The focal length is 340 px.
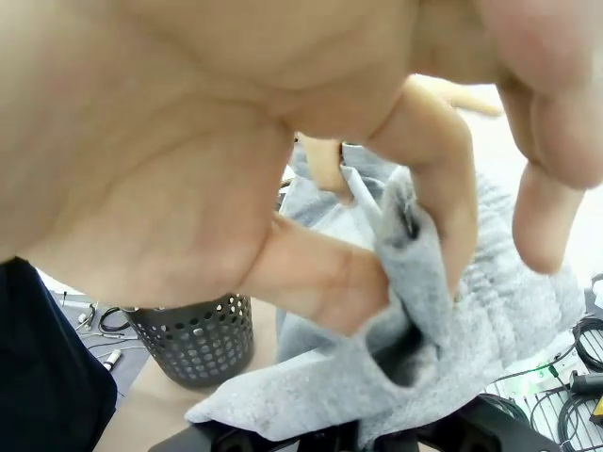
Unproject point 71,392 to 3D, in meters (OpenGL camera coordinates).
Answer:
(-0.391, -0.276, -0.441)

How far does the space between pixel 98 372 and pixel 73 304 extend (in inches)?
95.98

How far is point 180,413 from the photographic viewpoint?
0.499 meters

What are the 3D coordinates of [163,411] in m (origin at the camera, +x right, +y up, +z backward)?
(-0.239, -0.315, -0.505)

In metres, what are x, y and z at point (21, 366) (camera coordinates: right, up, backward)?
(-0.415, -0.203, -0.353)

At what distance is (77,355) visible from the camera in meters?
0.493

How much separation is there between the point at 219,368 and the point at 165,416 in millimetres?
133

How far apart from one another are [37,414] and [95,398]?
0.147m

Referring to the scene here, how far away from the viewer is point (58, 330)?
0.463 metres

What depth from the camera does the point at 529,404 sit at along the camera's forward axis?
0.545 metres

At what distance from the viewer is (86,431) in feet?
1.434

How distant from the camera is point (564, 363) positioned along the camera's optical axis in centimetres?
58.0

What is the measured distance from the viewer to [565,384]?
0.543m

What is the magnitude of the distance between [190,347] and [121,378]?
166.4 cm

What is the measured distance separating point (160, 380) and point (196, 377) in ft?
0.346

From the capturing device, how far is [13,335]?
354 mm

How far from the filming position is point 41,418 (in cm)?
36.1

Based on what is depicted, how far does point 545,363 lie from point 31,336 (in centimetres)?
99.4
